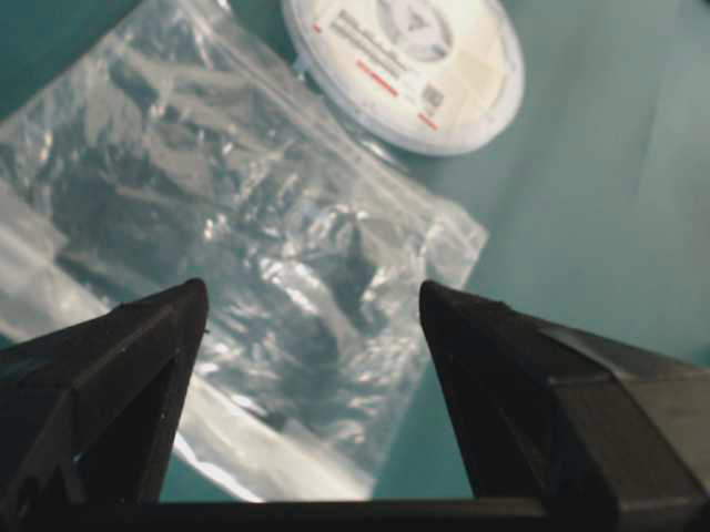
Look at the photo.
What's the camera depth reading for pixel column 415, row 185?
It's roughly 16.6 in from the lens.
What's the camera depth reading for pixel column 200, row 238?
It's roughly 13.4 in from the lens.
What's the camera depth reading for pixel column 411, row 486?
It's roughly 13.9 in from the lens.
